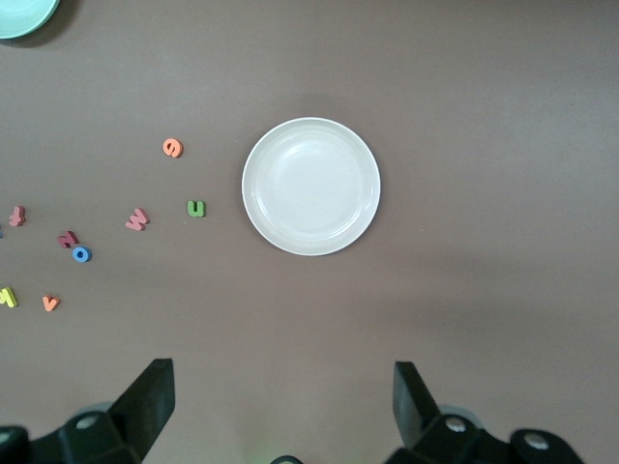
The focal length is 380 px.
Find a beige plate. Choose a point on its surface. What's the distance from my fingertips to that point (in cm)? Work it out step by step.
Where the fingertips would meet: pixel (287, 369), depth ≈ 16.4 cm
Beige plate: pixel (311, 186), depth ≈ 55.6 cm
Ahead = object depth − fingertip depth = 55.6 − 16.4 = 39.2 cm
Right of the fingertips ≈ 1.1 cm
Down from the fingertips ≈ -13.0 cm
Straight-line distance = √(ahead² + right² + down²) = √(39.2² + 1.1² + (-13.0)²) = 41.3 cm
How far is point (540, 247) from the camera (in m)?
0.565
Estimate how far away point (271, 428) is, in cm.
65.0
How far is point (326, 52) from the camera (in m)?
0.523
